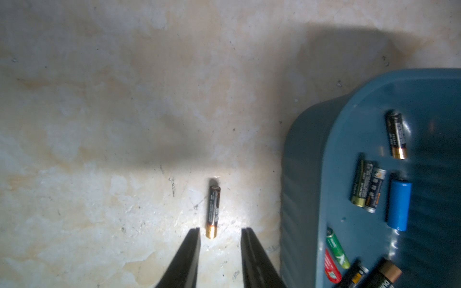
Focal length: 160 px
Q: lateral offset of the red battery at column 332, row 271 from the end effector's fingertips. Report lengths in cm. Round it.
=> right: 10
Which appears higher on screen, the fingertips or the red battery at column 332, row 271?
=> the fingertips
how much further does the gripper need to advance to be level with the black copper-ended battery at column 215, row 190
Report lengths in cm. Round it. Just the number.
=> 4
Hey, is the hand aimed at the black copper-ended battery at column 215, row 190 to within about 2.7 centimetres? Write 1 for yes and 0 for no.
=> 1
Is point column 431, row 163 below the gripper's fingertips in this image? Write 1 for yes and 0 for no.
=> 0
